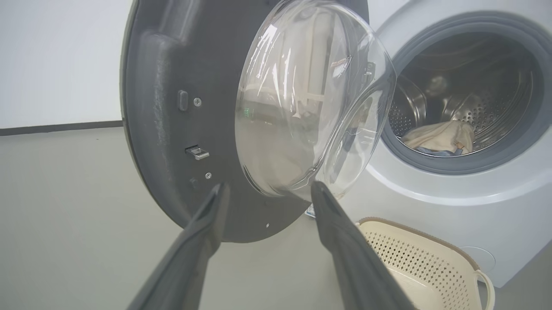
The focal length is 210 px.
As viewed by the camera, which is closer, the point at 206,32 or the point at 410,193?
the point at 206,32

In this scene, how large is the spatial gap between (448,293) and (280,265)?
0.41 m

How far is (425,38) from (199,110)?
0.47 meters

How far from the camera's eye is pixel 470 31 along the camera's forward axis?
0.36 metres

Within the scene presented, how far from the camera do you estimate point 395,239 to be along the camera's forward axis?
55.6cm

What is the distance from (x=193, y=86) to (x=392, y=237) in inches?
24.21

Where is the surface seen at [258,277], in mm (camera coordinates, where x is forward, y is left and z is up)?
(524, 45, -318)

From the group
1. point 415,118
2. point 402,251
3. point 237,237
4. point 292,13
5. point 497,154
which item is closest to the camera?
point 292,13

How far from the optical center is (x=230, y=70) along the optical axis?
7.07 inches

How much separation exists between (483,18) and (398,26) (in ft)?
0.46

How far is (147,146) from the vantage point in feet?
0.50

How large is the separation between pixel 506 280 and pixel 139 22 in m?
0.85

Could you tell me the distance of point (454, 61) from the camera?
2.049 ft

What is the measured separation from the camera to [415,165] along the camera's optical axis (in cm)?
51.1

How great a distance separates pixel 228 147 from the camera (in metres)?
0.20

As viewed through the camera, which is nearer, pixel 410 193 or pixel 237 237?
pixel 237 237

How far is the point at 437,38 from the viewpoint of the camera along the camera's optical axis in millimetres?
390

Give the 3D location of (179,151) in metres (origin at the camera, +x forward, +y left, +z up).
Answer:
(0.164, 0.076, -0.001)

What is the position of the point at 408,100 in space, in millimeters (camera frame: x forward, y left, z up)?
(736, -467, 180)

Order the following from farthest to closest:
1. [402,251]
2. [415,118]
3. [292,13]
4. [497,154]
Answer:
[415,118]
[402,251]
[497,154]
[292,13]

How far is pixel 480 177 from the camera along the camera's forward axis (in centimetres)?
45.0

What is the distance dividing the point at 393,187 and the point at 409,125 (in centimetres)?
30.7

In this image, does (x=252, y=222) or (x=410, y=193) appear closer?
(x=252, y=222)
